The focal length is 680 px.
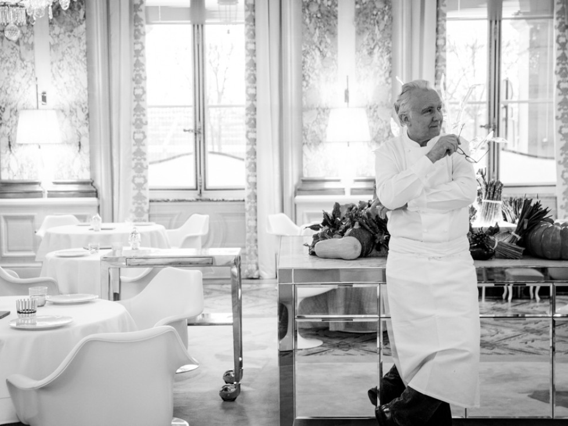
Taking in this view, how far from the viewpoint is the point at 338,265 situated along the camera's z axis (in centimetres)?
311

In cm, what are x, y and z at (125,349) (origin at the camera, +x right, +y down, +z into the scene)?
(-55, 47, 237)

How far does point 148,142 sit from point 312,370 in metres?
5.76

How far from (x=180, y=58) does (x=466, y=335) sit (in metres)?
6.61

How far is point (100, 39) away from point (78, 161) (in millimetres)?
1466

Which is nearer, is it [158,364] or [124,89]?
[158,364]

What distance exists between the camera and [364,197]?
808cm

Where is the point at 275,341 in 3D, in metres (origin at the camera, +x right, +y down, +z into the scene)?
(-0.07, 0.97, 5.14)

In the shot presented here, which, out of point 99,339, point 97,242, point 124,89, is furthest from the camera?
point 124,89

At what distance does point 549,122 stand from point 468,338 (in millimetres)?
6426

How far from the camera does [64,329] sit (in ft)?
9.00

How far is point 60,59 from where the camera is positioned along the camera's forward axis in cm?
810

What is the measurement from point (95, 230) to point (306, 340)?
3.74 metres

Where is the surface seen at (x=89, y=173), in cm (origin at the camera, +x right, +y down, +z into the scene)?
(-234, -48, 823)

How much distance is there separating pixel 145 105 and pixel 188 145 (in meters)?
0.75

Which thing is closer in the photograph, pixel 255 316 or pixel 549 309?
pixel 549 309

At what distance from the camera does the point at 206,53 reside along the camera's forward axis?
8.42m

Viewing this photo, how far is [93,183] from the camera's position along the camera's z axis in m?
8.21

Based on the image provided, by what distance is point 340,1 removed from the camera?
316 inches

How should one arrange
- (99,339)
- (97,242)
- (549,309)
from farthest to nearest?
(97,242), (549,309), (99,339)

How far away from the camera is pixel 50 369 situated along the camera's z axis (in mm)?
2683

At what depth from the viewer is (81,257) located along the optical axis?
5.02 m

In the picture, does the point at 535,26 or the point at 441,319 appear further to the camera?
the point at 535,26
